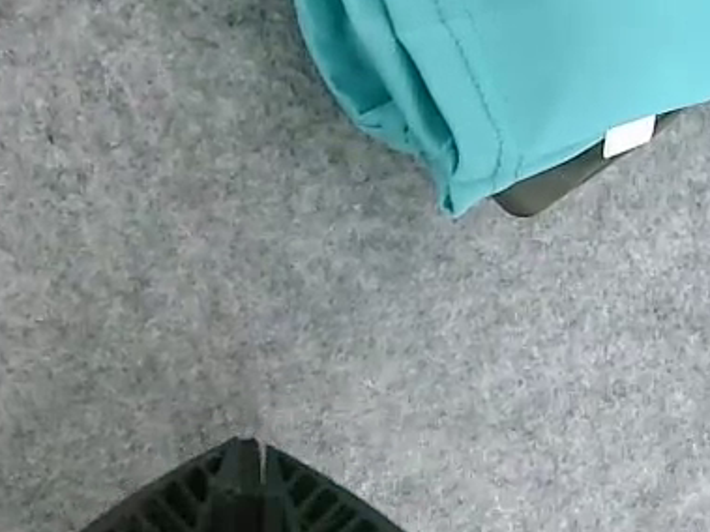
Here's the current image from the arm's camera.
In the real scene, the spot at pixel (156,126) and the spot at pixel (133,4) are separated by 31 millimetres, point to point.
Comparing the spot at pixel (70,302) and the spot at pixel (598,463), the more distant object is the spot at pixel (598,463).
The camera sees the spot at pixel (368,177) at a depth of 241 millimetres.
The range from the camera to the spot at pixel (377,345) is 247 millimetres.
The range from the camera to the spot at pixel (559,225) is 254 millimetres.
